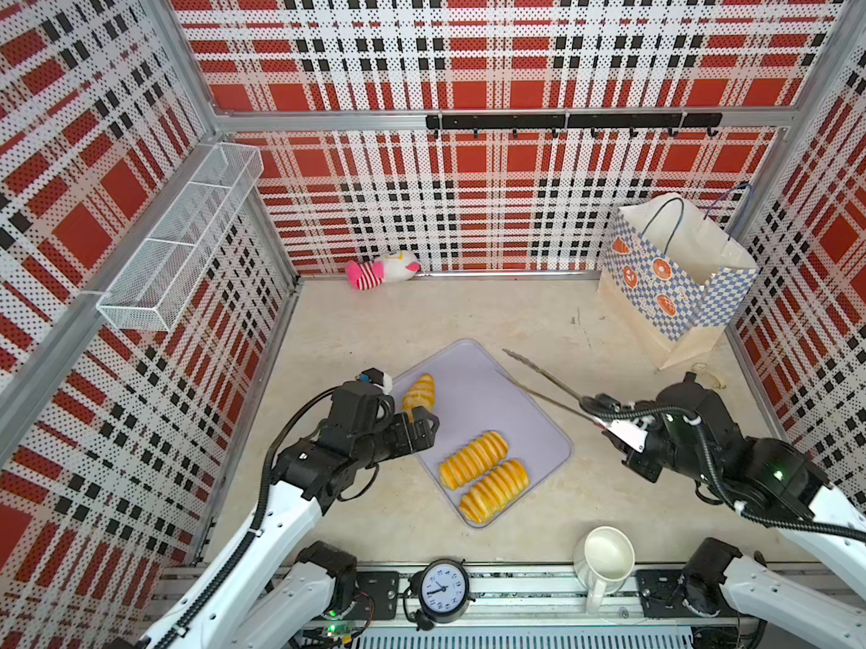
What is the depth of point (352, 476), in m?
0.578
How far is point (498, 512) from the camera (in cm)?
82.5
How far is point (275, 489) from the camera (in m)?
0.513
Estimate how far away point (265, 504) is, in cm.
49.6
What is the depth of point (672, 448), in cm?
57.8
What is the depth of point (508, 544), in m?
0.806
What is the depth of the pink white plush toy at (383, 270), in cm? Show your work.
Physical span: about 18.7 cm
Endpoints: (347, 278), (419, 262)
Span in pixels = sqrt((419 - 347)^2 + (278 - 262)^2) = 74 px
Focal length: about 450 px
Distance = focal length * physical span / span in pixels = 450 * 18.7 / 74 = 113.7 cm
